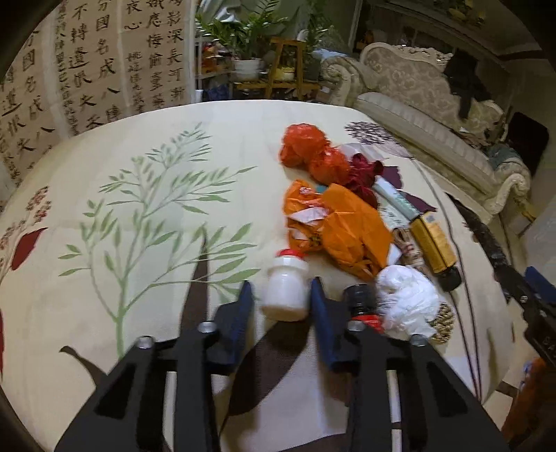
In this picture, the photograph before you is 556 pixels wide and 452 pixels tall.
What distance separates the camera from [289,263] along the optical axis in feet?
0.382

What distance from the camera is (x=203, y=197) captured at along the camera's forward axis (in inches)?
6.86

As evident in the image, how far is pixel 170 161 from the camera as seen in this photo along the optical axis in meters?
0.205

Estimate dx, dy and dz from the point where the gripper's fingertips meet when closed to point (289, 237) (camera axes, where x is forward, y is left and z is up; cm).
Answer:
(1.7, -0.6, 3.2)

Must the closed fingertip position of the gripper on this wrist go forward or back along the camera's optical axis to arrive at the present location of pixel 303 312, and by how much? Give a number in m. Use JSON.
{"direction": "back", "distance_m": 0.024}

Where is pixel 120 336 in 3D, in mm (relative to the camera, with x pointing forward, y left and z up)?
(94, 100, -64)

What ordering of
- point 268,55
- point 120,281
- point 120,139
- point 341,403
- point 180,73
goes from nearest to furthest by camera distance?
1. point 341,403
2. point 120,281
3. point 120,139
4. point 180,73
5. point 268,55

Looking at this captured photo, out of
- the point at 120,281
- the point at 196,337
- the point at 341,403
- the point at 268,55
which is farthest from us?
the point at 268,55

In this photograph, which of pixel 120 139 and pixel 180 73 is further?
pixel 180 73

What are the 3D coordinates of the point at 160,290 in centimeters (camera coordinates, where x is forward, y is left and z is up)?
(11.9, 7.8, -3.6)

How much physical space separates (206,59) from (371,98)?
1156 millimetres

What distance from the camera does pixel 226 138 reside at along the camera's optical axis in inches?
9.64

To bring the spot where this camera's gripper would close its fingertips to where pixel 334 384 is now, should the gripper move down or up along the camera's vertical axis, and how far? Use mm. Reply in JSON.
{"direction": "down", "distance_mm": 50}

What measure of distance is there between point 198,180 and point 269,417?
19.5 cm

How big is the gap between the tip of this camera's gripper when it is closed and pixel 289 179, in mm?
112

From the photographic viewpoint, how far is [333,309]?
0.091 metres

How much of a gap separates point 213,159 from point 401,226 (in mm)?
195

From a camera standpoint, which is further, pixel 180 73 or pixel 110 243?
pixel 180 73

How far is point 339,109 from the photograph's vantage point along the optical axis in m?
0.373

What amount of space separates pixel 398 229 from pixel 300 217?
0.272 ft

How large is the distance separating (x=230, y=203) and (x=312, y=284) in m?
0.098

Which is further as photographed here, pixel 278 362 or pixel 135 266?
pixel 135 266

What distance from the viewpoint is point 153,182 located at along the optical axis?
181 mm

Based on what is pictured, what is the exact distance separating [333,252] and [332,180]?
0.087 metres

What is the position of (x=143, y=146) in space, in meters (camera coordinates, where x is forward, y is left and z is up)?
(0.224, 0.183, 0.116)

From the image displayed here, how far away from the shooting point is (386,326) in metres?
0.098

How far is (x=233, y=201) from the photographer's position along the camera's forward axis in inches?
6.87
